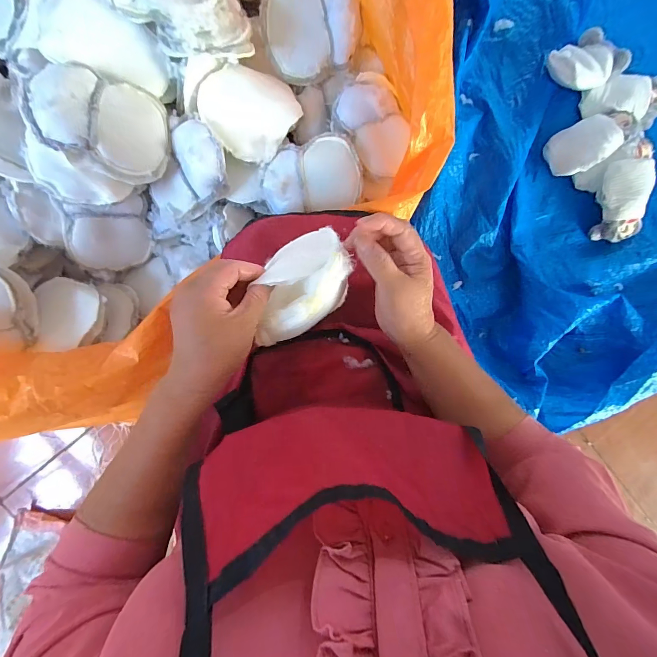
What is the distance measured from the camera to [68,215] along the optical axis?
1.900 ft

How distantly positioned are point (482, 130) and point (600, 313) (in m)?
0.51

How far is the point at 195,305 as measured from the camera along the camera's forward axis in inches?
11.15

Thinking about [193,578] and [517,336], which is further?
[517,336]

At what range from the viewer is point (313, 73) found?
62.1cm

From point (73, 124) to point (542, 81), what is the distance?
969 millimetres

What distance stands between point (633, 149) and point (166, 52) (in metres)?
0.95

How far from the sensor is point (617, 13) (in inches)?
31.82

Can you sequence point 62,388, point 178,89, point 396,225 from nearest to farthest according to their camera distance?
point 396,225 → point 62,388 → point 178,89

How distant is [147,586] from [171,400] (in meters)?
0.13

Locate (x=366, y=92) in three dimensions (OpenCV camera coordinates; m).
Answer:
(0.066, -0.413, 0.609)

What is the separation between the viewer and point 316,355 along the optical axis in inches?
17.61

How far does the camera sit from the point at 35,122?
17.84 inches

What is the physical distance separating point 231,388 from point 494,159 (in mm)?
762

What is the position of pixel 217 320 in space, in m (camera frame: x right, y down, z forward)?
(-0.091, -0.006, 0.287)

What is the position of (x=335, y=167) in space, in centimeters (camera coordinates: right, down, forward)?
(1.2, -27.8, 60.2)

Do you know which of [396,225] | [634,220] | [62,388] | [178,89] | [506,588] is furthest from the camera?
[634,220]

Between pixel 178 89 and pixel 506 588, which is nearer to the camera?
pixel 506 588

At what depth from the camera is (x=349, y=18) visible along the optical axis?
1.927ft

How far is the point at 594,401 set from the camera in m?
0.81

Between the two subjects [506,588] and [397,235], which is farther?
[397,235]

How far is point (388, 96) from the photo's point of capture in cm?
61.1

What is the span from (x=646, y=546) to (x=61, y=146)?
74.1cm
